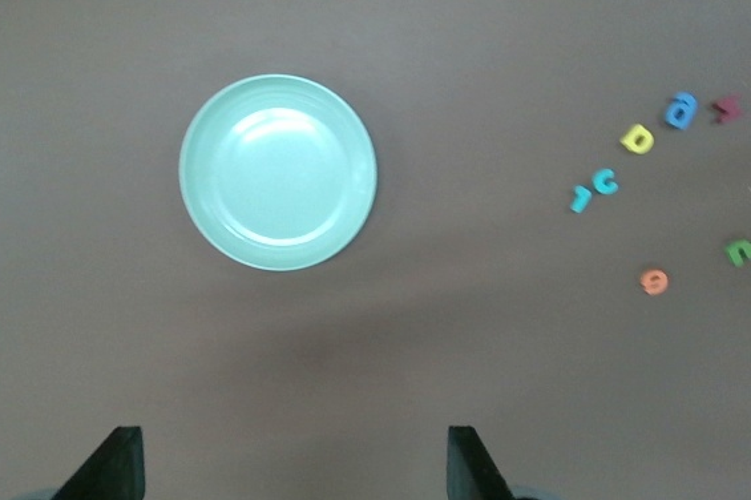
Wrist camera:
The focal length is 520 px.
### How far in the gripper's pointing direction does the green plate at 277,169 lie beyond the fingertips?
386 mm forward.

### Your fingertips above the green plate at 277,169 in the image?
No.

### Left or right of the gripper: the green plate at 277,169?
From what I can see, left.

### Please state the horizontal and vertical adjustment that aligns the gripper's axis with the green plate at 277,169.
Move the gripper 45 mm left and 105 mm up.

